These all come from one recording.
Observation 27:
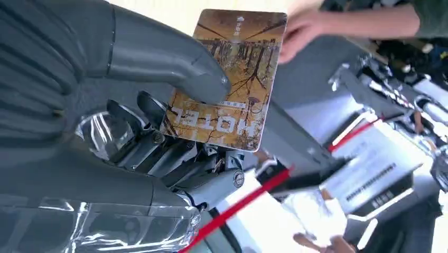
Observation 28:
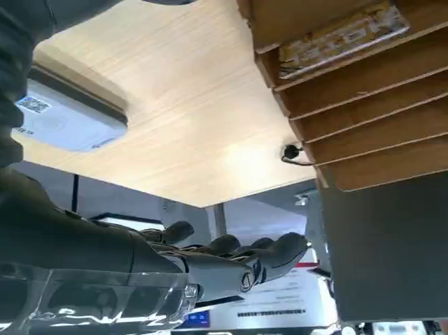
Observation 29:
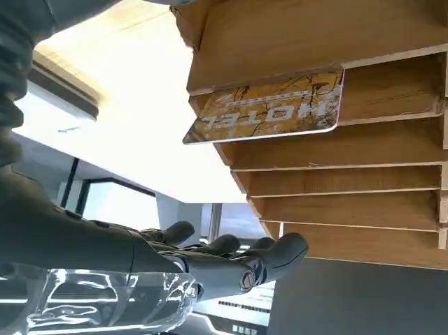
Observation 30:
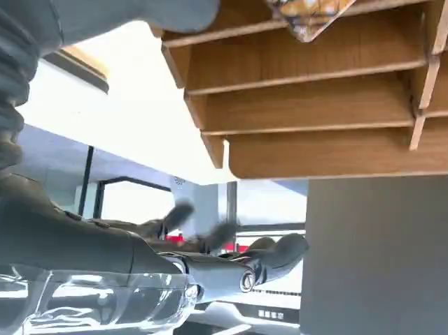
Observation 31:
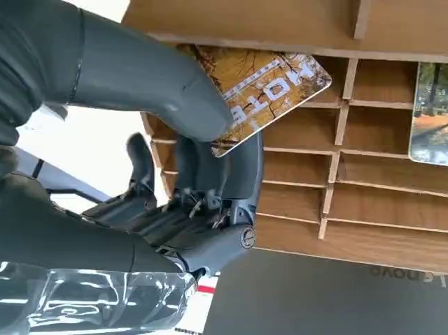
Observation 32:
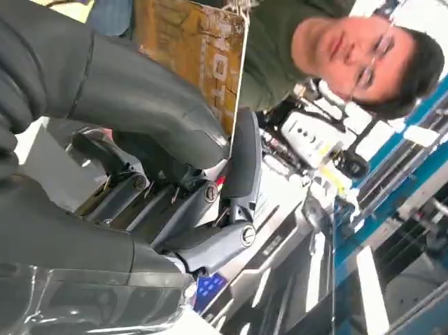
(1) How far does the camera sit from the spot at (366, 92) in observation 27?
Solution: about 3.0 m
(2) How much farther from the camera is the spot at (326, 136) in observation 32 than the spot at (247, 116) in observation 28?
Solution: 1.6 m
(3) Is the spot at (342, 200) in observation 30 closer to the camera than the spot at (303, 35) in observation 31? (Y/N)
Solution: N
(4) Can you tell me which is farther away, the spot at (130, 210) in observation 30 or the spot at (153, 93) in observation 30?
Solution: the spot at (130, 210) in observation 30
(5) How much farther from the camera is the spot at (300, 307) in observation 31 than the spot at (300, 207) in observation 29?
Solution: 0.1 m
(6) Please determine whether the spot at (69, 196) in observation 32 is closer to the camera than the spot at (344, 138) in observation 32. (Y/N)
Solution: Y
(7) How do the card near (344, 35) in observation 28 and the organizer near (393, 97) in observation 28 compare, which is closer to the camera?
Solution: the card
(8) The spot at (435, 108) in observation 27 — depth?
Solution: about 1.7 m
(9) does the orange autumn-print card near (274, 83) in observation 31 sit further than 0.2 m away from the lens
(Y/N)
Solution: N
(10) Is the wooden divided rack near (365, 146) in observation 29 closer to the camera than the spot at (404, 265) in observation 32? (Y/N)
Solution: Y
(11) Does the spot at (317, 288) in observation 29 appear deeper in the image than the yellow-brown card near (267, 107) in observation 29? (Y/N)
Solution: Y
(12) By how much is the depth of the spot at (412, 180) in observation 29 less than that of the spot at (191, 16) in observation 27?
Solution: 0.2 m
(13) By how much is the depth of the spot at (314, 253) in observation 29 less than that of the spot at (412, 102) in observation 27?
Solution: 1.6 m
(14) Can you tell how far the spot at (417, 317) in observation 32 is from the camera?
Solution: about 2.0 m
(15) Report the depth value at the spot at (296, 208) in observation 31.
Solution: about 0.2 m
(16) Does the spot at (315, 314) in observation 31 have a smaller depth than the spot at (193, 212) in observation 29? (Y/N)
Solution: Y
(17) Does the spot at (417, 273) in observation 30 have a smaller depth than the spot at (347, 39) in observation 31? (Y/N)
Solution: N
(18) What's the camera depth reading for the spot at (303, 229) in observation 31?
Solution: about 0.2 m
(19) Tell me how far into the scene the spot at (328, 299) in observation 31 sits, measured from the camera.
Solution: about 0.3 m
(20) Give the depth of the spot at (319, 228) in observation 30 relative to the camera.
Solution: about 0.3 m
